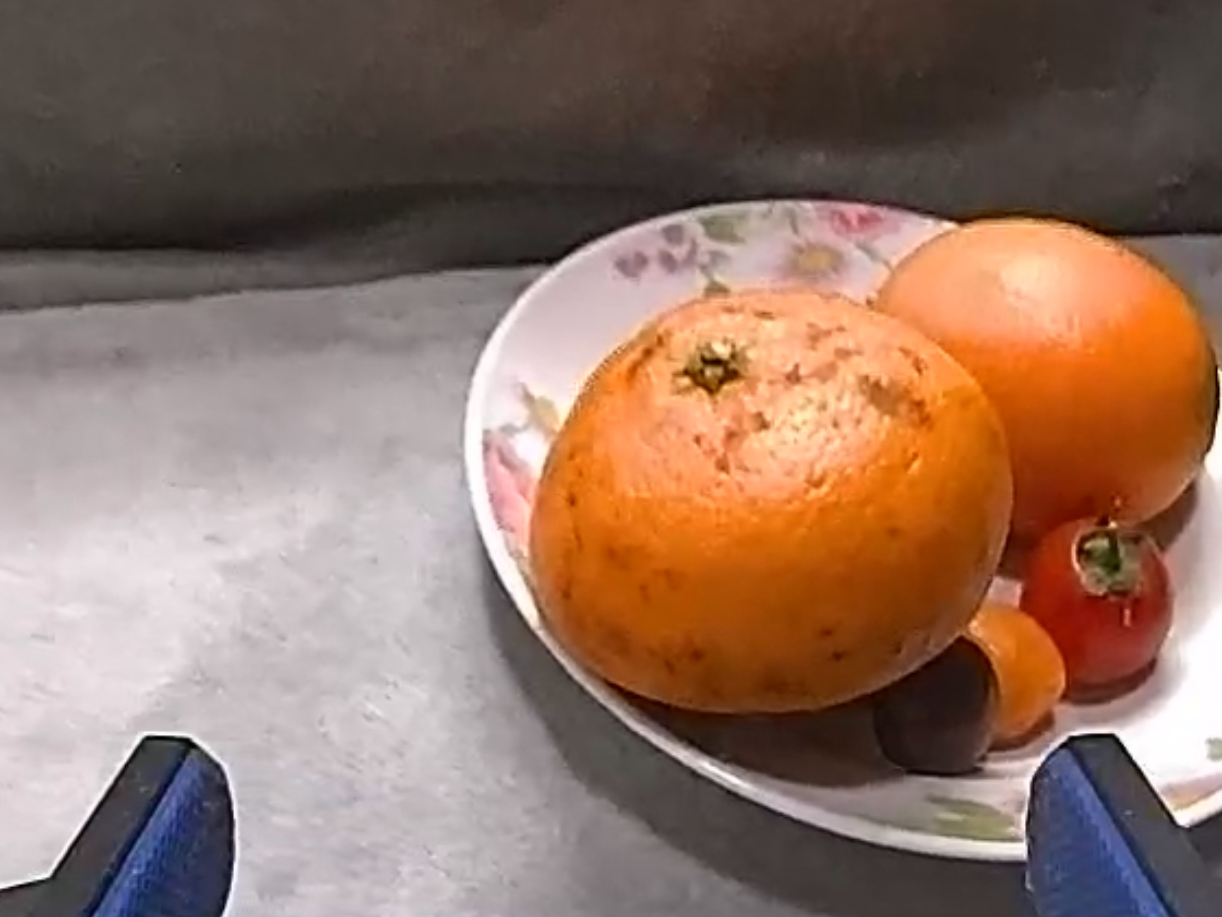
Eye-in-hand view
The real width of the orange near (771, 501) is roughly 3 in.
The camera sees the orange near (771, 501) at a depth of 7 in.
